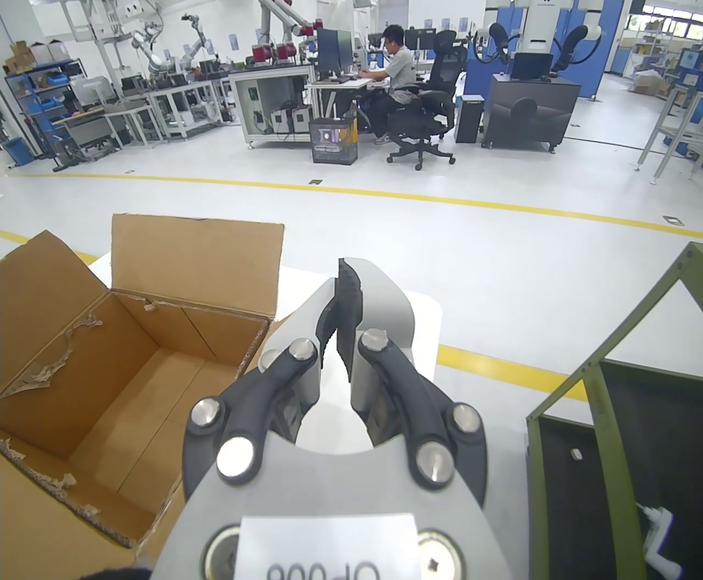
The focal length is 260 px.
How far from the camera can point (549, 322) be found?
121.7 centimetres

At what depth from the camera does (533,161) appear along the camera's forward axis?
106.41 inches

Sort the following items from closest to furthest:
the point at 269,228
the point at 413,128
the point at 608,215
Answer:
the point at 269,228
the point at 608,215
the point at 413,128

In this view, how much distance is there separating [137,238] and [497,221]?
82.49 inches

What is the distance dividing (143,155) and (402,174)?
3.787m

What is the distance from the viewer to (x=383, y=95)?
313.3 centimetres

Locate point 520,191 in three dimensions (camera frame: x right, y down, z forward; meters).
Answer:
(1.522, -0.746, 2.215)

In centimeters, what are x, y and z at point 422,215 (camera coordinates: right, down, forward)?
(59.3, -48.3, 202.4)

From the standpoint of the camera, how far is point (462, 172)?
255.0 centimetres

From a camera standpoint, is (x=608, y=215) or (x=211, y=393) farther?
(x=608, y=215)

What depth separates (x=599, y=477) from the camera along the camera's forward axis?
0.627m

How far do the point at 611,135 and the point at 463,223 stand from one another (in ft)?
10.841

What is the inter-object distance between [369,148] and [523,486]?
3344 mm

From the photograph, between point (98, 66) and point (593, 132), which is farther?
point (98, 66)

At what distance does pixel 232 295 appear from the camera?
0.353 m

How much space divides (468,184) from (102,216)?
11.255 ft

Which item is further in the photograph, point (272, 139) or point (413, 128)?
point (272, 139)

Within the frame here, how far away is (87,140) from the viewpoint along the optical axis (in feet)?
12.912

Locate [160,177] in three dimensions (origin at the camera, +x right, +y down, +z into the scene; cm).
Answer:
(-214.4, -116.6, 300.2)

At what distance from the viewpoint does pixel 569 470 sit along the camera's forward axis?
659 millimetres

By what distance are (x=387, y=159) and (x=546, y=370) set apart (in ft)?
8.188

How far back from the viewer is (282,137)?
3326 millimetres

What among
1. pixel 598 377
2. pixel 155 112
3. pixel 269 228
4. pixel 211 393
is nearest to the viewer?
pixel 269 228
